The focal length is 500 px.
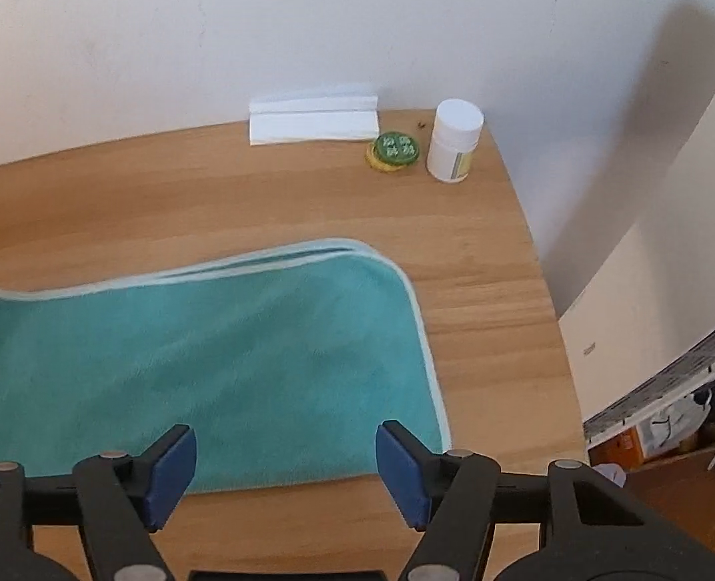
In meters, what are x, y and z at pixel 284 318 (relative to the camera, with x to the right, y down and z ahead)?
(-0.054, 0.021, 0.364)

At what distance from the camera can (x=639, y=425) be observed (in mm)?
881

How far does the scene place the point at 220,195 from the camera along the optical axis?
0.434m

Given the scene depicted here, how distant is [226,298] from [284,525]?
6.82 inches

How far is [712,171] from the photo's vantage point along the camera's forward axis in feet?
1.183

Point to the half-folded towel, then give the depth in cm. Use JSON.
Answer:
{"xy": [194, 365], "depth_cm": 33.9}

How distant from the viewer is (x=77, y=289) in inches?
14.36

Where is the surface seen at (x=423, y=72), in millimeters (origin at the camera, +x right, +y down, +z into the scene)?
(69, -216, 458)

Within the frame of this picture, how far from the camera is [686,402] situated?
889 mm

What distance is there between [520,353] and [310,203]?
0.219m

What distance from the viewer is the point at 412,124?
19.14 inches

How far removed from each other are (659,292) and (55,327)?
0.579m

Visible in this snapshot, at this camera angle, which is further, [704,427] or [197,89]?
[704,427]

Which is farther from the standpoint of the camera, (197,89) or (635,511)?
(197,89)

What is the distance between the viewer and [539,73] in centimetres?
46.2

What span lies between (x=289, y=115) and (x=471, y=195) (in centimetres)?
19.3

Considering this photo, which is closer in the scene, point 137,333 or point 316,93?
point 137,333

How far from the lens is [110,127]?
1.501ft
